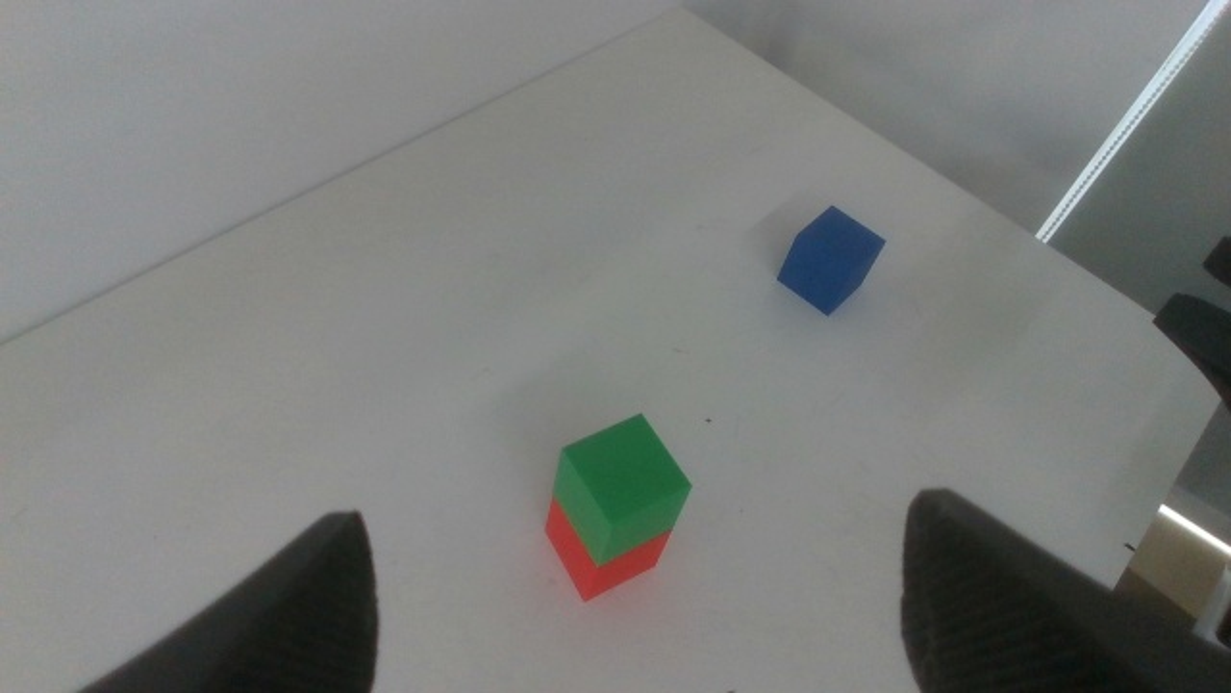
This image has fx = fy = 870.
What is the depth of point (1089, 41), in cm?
77.0
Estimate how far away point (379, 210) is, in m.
0.67
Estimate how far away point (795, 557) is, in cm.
53.1
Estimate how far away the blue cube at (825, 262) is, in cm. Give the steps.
Actual span ~ 6.9 cm
Edge pixels: (803, 297), (855, 220)
Span in the image = sqrt((855 - 803)**2 + (297 - 220)**2) = 93 px
Distance = focal length * actual span / span in the image = 870 * 6.9 / 93 = 64.5 cm
